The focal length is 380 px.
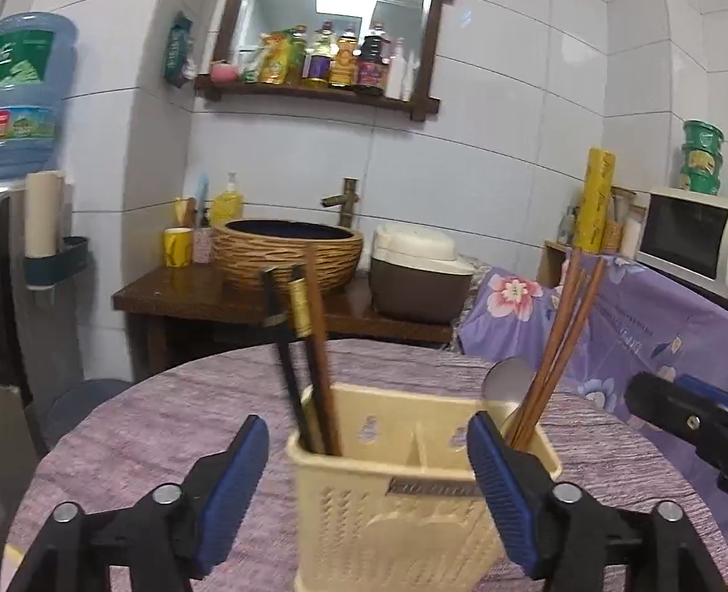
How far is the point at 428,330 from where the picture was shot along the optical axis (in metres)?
0.819

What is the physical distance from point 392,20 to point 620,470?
1347mm

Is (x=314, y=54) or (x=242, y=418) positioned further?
(x=314, y=54)

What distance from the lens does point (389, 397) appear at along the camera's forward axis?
22.6cm

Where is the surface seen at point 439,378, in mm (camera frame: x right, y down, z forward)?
(117, 127, 568)

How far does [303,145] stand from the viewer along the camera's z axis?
112.1cm

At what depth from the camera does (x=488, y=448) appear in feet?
0.324

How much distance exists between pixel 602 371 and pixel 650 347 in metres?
0.177

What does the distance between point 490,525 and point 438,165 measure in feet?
3.824

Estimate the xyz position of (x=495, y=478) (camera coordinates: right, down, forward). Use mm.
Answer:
(36, 49, 90)

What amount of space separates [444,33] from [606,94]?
0.702m

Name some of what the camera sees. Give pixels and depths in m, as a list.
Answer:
- pale spoon (503, 376): 0.217 m
- counter (151, 431): 0.350 m
- cream utensil holder (398, 542): 0.179 m

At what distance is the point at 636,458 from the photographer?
15.25 inches

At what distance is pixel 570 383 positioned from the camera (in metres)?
0.873

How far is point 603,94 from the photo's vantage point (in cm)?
113.5

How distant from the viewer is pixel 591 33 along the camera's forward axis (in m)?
1.050

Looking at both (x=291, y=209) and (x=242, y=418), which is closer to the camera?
(x=242, y=418)

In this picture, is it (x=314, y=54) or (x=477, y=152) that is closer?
(x=314, y=54)
